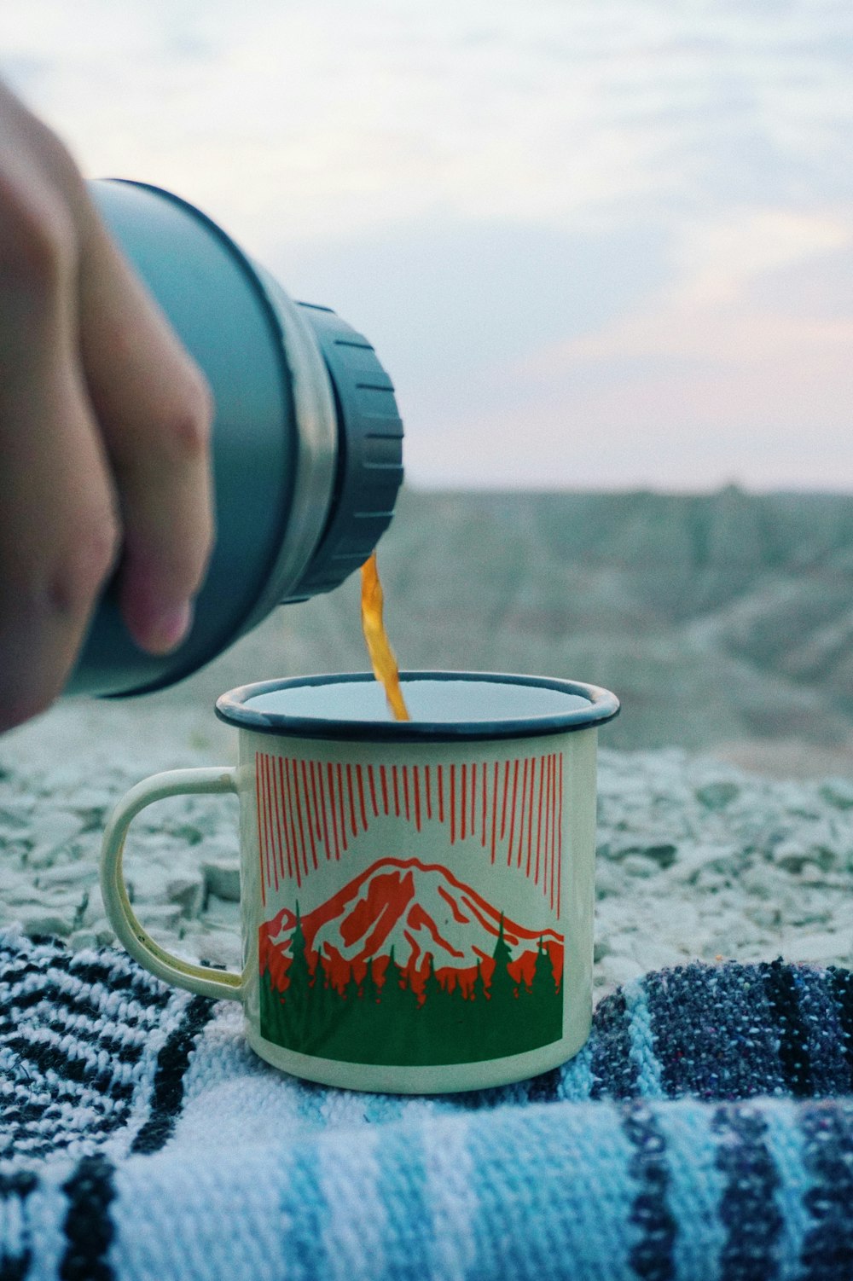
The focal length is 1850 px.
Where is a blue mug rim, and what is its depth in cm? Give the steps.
Pixel: (415, 732)
Edges: (216, 709), (618, 709)
Span in the image = 618 - 216 = 402 px
True span: about 9.5 cm
Depth = focal length * true span / span in the image = 1850 * 9.5 / 402 = 43.7 cm
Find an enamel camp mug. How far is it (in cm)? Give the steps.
Pixel: (401, 875)
Edges: (140, 959), (593, 814)
Span in the image = sqrt((593 - 140)^2 + (959 - 814)^2) = 476 px
True span: about 11.5 cm
Depth = focal length * true span / span in the image = 1850 * 11.5 / 476 = 44.7 cm
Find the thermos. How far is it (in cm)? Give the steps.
Pixel: (259, 438)
Edges: (205, 216), (259, 619)
Span in the image = sqrt((259 - 205)^2 + (619 - 216)^2) = 407 px
True span: about 8.1 cm
Depth = focal length * true span / span in the image = 1850 * 8.1 / 407 = 36.8 cm
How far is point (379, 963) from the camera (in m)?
0.44
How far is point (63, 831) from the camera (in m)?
0.65
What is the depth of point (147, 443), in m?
0.32
